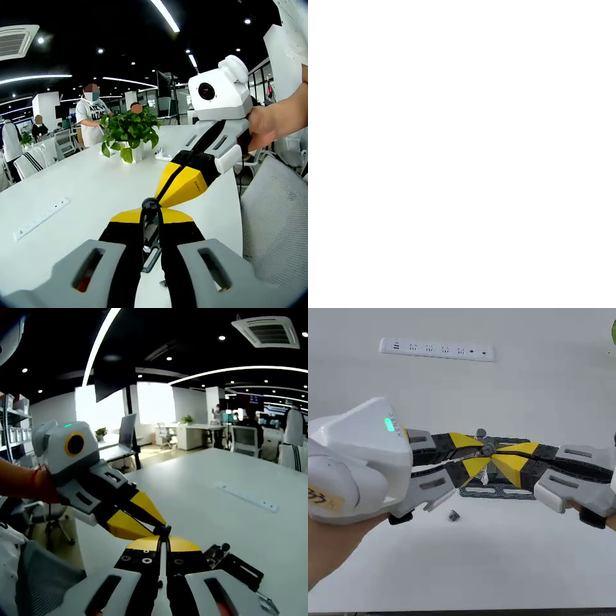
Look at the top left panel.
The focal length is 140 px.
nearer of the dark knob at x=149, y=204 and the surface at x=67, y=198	the dark knob at x=149, y=204
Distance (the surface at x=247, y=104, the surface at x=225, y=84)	1.5 inches
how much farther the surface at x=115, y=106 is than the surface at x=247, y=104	215.8 inches
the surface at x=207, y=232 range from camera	10.7 inches
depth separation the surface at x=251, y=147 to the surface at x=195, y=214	6.5 inches
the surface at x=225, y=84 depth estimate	4.8 inches
